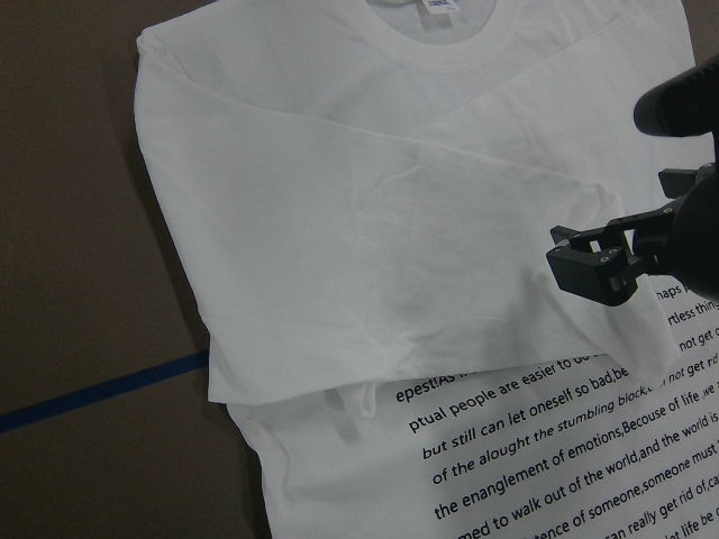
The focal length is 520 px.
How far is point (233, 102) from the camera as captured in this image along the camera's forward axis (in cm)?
38.2

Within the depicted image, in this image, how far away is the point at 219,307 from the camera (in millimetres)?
346

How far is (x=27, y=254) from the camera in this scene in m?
0.324

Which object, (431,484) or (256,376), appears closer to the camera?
(256,376)

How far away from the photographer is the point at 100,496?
30.7 cm

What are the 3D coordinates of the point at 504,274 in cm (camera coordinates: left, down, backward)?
(-11.4, 0.2, -41.2)

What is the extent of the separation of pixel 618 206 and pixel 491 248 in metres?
0.136

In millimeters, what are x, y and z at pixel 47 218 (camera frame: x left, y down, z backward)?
(199, -35, -332)

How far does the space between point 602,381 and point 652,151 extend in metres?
0.226

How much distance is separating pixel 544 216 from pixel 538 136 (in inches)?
2.90

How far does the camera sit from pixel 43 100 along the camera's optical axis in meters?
0.347

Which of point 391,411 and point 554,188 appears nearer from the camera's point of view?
point 391,411

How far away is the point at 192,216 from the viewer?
356 mm

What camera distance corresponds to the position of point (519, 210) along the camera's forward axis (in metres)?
0.430

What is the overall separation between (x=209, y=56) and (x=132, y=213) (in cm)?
13.3

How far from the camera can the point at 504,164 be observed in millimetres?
436

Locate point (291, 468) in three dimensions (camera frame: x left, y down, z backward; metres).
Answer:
(0.044, 0.126, -0.335)

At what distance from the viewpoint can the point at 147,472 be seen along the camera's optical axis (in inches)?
12.46

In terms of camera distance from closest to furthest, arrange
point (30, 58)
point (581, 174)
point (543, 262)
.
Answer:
point (30, 58), point (543, 262), point (581, 174)

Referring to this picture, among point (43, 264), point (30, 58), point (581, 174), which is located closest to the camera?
point (43, 264)

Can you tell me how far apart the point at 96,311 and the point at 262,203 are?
0.128 m

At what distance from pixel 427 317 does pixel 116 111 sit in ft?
0.856

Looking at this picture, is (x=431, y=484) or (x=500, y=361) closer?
(x=431, y=484)
